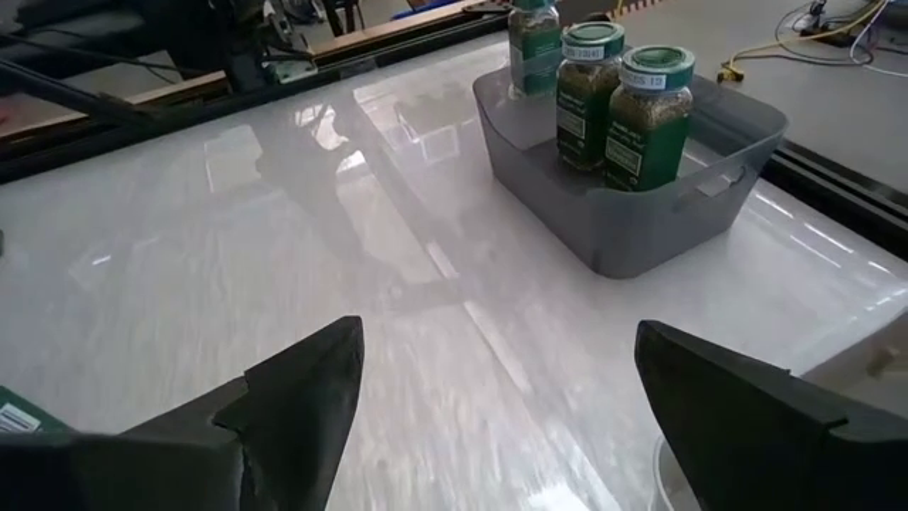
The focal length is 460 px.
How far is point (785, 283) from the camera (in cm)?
29.5
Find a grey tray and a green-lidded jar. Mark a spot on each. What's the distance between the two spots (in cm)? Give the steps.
Grey tray: at (626, 232), depth ≈ 27.8 cm
Green-lidded jar: at (650, 107), depth ≈ 30.0 cm
Offset in the image plane ≈ 8.7 cm
Depth offset = 30.0 − 27.8 = 2.2 cm
Straight-line distance = √(offset in the image plane² + depth offset²) = √(8.7² + 2.2²) = 9.0 cm
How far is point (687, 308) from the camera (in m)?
0.292
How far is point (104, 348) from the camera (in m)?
0.334
